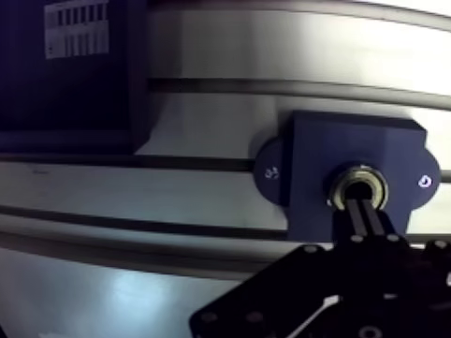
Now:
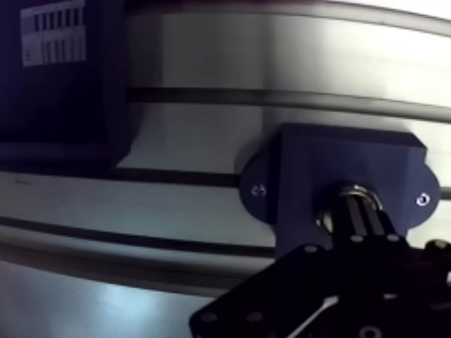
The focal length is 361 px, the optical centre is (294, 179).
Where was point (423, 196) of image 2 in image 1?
[425, 178]
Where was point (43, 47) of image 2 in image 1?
[66, 40]
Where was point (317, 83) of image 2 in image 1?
[325, 74]
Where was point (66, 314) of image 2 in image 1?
[80, 303]
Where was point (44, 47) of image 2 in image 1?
[67, 40]
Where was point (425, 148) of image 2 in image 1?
[425, 133]
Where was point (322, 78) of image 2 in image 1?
[329, 69]
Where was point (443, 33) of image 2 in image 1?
[439, 27]
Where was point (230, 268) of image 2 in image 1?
[243, 252]
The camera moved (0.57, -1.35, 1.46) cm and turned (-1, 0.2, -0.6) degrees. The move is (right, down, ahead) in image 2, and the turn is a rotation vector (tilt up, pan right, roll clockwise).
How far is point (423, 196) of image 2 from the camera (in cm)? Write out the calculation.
Same point in image 1: (425, 178)
Lens distortion: too large to triangulate
Estimated depth ≈ 20.6 cm
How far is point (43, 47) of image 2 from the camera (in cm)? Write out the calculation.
Same point in image 1: (66, 40)
Lens distortion: too large to triangulate
Estimated depth ≈ 16.2 cm
